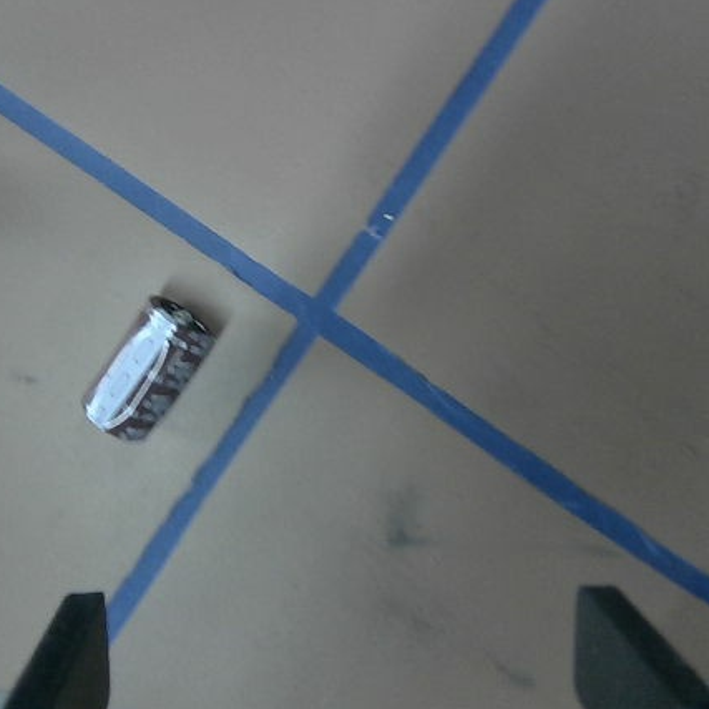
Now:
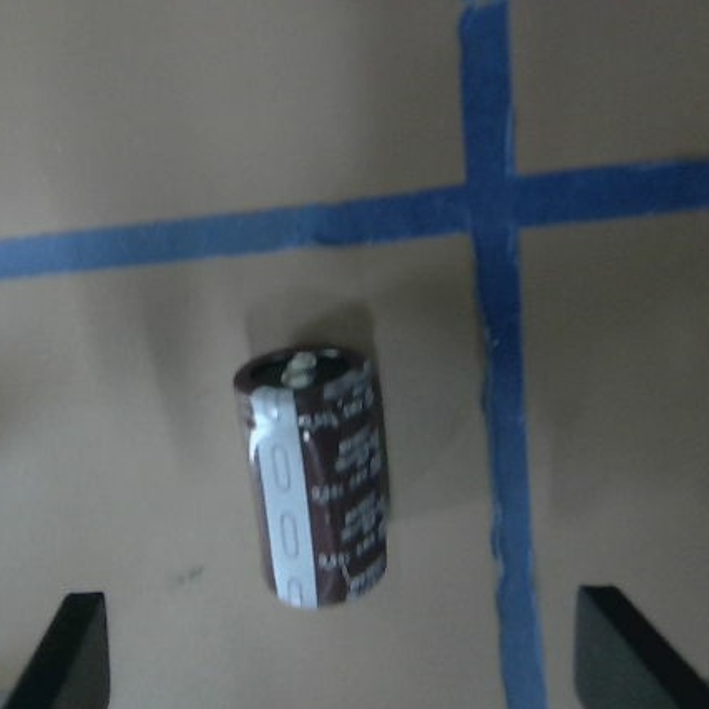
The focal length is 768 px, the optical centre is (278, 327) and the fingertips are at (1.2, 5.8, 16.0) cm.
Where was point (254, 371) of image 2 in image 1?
[162, 301]
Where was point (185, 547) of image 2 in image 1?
[36, 362]
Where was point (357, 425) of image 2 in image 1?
[190, 359]
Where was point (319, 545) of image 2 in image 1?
[131, 398]
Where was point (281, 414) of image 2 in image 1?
[165, 327]
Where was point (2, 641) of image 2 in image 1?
out of view
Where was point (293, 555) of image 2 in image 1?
[111, 395]
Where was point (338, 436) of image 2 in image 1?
[180, 356]
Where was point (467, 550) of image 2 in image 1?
[182, 466]
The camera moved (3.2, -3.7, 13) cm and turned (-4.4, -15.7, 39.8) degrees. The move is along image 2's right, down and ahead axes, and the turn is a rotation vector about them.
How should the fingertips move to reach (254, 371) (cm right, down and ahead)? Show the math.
In image 1: (162, 301)
Lens distortion: small
Corrected for the turn = (162, 301) rotated by (4.4, 15.7, -39.8) degrees = (348, 256)
Shift in y = 256 − 371 = -115 px
Pixels from centre = 256 − 327 = -71 px
Depth = (focal length × move down − pixels from centre × move ahead) ÷ shift = (768 × (-3.7) − (-71) × 13) ÷ (-115) = (-2841.6 − (-923)) ÷ (-115) = -1918.6 ÷ (-115) = 16.7 cm
Right of the camera = (x − centre x) × depth ÷ focal length = (254 − 278) × 16.7 ÷ 768 = -0.5 cm
Down from the camera = (y − centre y) × depth ÷ focal length = (371 − 327) × 16.7 ÷ 768 = 1.0 cm
From the fingertips = (right, down, depth) − fingertips = (-0.5, 1.0, 16.7) − (1.2, 5.8, 16.0) = (-1.7, -4.8, 0.7) cm
Would closing now pinch that exact spot? no
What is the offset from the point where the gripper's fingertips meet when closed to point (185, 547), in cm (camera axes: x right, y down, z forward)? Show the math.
In image 1: (36, 362)
Lens distortion: small
Corrected for the turn = (36, 362) rotated by (4.4, 15.7, -39.8) degrees = (294, 378)
Shift in y = 378 − 547 = -169 px
Pixels from centre = 378 − 327 = 51 px
Depth = (focal length × move down − pixels from centre × move ahead) ÷ shift = (768 × (-3.7) − 51 × 13) ÷ (-169) = (-2841.6 − 663) ÷ (-169) = -3504.6 ÷ (-169) = 20.7 cm
Right of the camera = (x − centre x) × depth ÷ focal length = (185 − 278) × 20.7 ÷ 768 = -2.5 cm
Down from the camera = (y − centre y) × depth ÷ focal length = (547 − 327) × 20.7 ÷ 768 = 5.9 cm
From the fingertips = (right, down, depth) − fingertips = (-2.5, 5.9, 20.7) − (1.2, 5.8, 16.0) = (-3.7, 0.1, 4.7) cm
Would closing now pinch that exact spot? no
